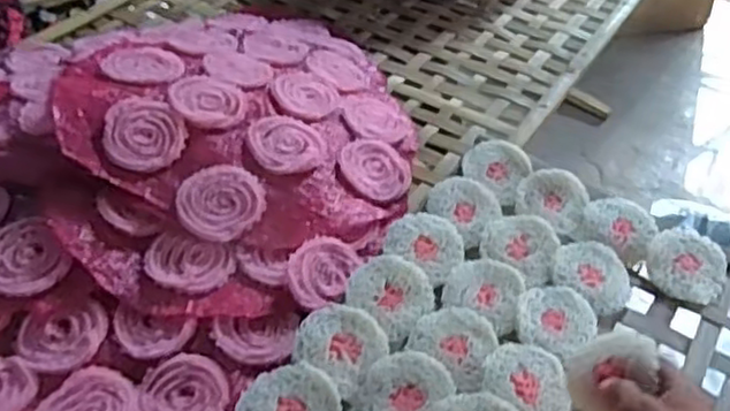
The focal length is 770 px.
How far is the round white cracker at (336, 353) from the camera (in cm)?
63.9
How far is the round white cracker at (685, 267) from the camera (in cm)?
75.5
